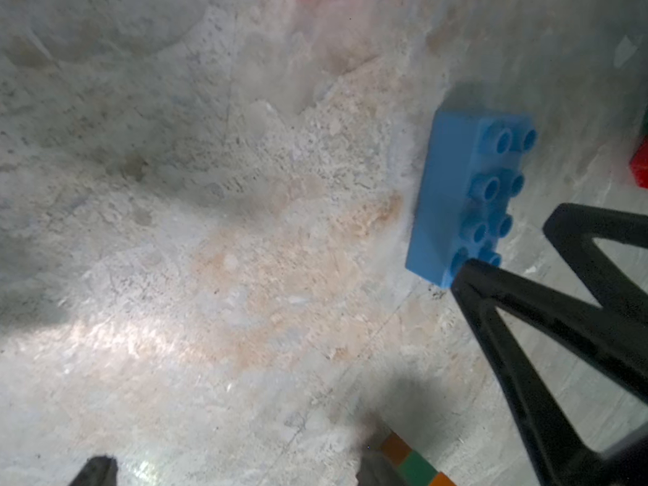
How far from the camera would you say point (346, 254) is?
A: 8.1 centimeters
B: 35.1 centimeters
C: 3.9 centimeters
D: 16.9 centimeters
D
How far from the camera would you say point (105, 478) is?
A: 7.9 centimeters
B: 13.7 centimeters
A
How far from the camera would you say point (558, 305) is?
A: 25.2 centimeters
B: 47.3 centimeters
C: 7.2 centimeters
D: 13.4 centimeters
D
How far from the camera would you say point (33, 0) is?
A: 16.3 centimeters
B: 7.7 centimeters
B
